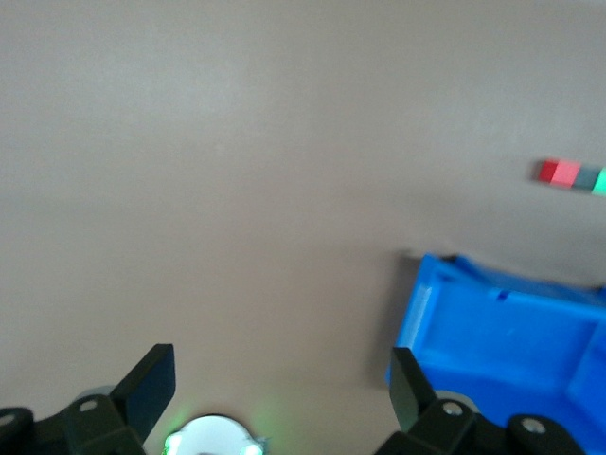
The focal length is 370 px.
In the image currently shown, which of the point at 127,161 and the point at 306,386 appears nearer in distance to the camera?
the point at 127,161

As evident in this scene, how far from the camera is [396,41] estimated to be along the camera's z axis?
1.832ft

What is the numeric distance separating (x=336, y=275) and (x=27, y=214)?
554 millimetres

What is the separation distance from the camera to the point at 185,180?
2.027ft

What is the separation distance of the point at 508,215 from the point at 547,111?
173mm

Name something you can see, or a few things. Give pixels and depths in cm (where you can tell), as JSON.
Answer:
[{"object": "green cube", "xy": [601, 180]}, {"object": "red cube", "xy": [558, 172], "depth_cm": 57.4}]

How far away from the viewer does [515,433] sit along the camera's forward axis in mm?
94

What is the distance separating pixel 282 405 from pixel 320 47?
0.645 m

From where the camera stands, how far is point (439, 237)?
62.7 centimetres

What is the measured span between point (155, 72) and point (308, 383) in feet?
1.994

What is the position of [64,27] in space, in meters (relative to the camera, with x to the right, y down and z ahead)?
(-0.376, -0.318, 0.568)

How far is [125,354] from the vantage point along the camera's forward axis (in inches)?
27.55

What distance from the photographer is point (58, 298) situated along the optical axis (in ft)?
2.217

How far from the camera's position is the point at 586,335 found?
66.1 cm

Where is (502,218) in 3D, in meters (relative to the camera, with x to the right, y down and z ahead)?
(0.332, -0.022, 0.618)

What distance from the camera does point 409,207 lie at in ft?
2.023

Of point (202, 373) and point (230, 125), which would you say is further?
point (202, 373)
